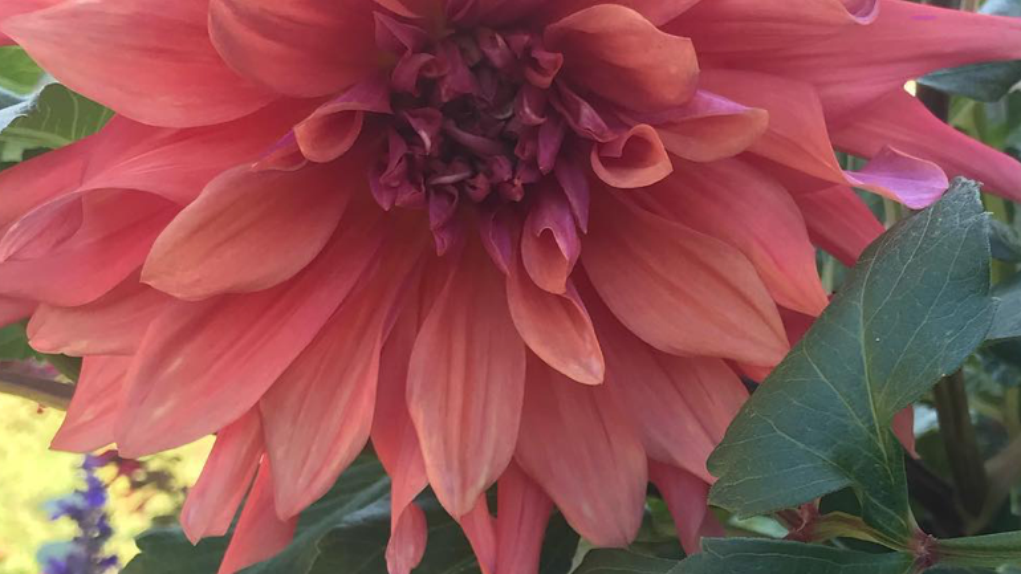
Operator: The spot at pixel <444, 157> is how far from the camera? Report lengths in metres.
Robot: Approx. 0.300 m.
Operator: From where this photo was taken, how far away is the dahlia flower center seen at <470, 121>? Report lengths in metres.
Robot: Approx. 0.301 m.
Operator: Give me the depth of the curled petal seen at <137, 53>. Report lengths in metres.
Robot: Approx. 0.268 m.
